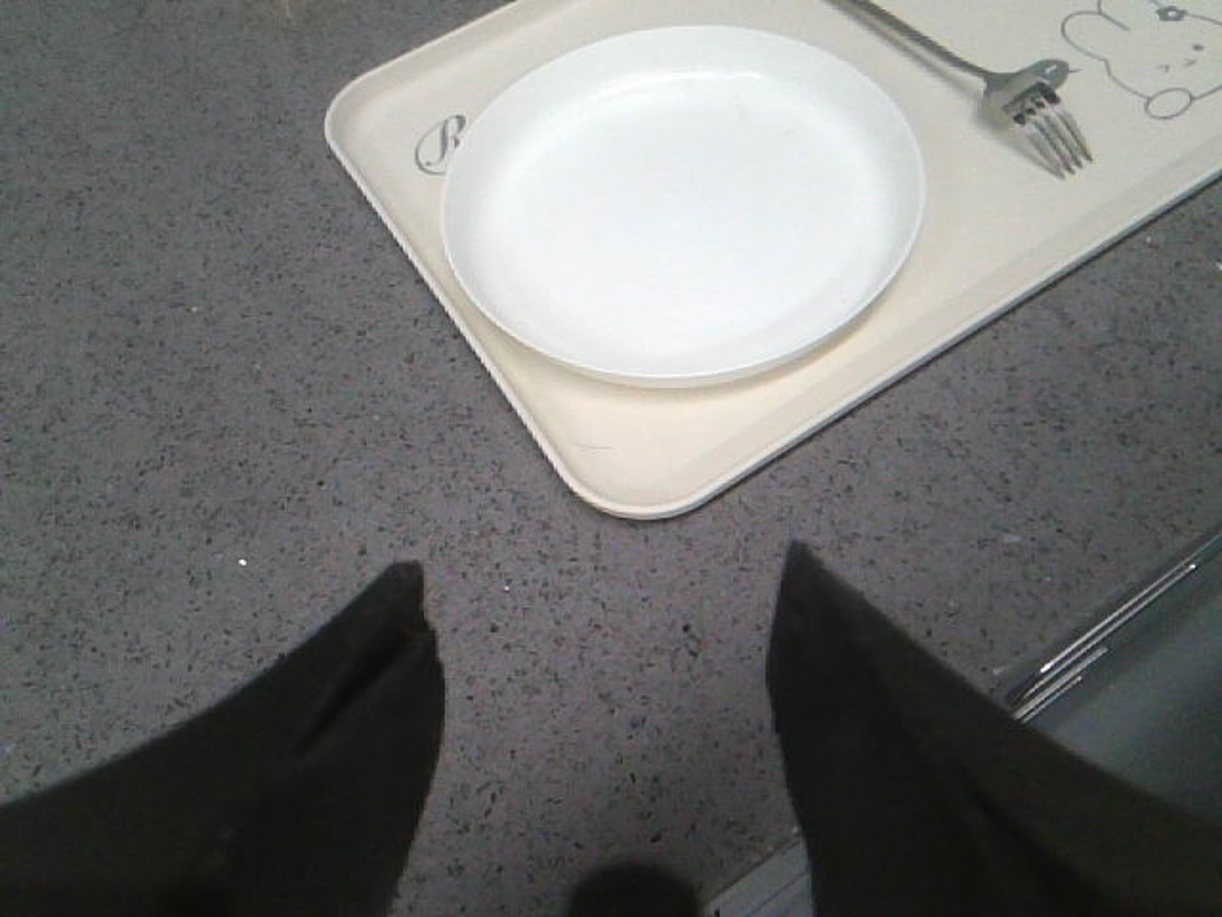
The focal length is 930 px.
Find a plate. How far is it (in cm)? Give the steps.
Pixel: (684, 201)
Opposite edges: (442, 206), (923, 206)
Apparent span = 923 - 442 = 481 px
Physical span ≈ 18.3 cm
Depth = focal length × physical span / apparent span = 930 × 18.3 / 481 = 35.4 cm
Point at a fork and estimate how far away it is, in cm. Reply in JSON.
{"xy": [1024, 96], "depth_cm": 36.7}
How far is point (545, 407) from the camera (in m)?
0.33
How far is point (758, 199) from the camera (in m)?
0.37
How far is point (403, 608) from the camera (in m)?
0.10
